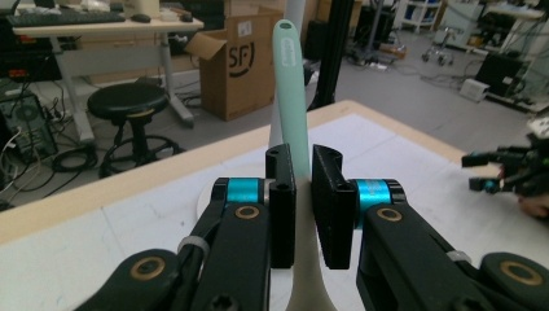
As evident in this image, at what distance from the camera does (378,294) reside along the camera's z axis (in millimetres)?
70

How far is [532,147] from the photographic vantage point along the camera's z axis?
0.444 m

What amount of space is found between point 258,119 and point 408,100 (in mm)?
1592

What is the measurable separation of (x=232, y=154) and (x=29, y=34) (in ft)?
4.010

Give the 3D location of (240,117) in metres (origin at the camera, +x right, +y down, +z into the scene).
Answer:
(-0.251, -0.280, 2.048)

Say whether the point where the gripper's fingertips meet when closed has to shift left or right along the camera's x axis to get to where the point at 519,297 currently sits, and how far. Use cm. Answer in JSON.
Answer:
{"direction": "right", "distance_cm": 3.3}

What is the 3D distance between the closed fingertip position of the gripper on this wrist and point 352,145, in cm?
52.7

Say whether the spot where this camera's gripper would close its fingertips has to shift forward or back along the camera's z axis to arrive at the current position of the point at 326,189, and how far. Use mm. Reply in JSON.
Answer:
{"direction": "back", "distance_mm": 30}

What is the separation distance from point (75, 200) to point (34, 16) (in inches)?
49.61

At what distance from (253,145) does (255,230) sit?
0.525 meters

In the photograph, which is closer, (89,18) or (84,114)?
(89,18)

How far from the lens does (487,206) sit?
1.570 feet

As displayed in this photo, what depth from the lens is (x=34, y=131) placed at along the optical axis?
1380 mm

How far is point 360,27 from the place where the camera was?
152.62 inches

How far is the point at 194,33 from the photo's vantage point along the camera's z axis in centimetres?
177.0

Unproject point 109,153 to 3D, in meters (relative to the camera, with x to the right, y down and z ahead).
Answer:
(-0.776, -0.010, 1.313)

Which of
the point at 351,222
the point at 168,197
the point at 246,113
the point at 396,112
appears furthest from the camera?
the point at 396,112

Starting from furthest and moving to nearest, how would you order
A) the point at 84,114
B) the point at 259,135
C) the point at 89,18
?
the point at 84,114 > the point at 89,18 > the point at 259,135

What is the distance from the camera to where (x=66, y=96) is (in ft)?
5.988

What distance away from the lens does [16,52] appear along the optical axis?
74.56 inches

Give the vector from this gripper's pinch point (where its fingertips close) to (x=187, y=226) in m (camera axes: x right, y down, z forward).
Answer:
(-0.131, 0.090, 0.275)

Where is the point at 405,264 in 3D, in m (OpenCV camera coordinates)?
(0.026, 0.021, 0.054)

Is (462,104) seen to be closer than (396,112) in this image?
No

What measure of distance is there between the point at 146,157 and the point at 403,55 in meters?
3.874

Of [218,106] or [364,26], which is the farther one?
[364,26]

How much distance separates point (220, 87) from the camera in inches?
73.48

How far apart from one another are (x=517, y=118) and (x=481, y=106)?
11.93 inches
